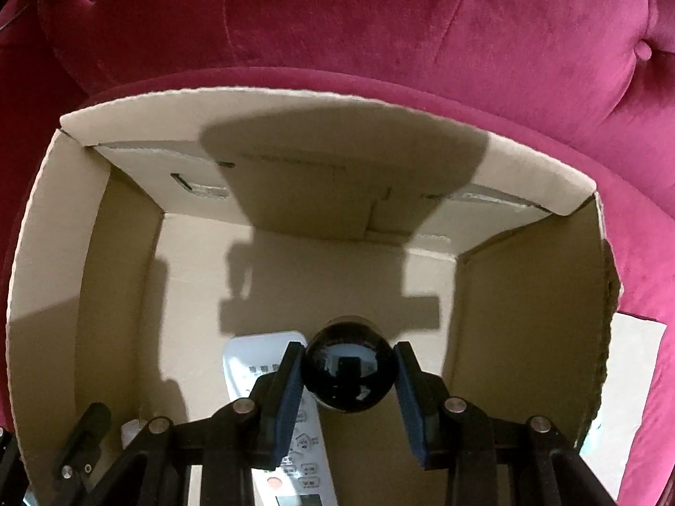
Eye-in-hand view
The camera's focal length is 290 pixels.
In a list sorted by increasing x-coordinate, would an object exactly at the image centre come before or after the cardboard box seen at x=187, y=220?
after

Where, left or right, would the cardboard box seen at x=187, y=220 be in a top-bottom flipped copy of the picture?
left

